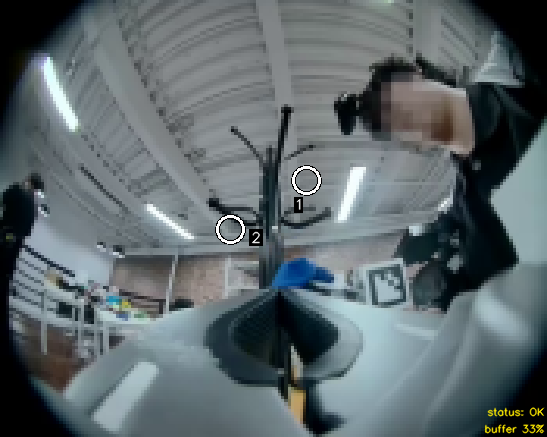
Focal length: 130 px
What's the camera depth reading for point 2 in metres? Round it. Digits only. 2.9
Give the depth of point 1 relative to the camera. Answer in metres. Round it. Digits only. 2.2
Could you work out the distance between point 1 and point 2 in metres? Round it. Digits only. 2.0
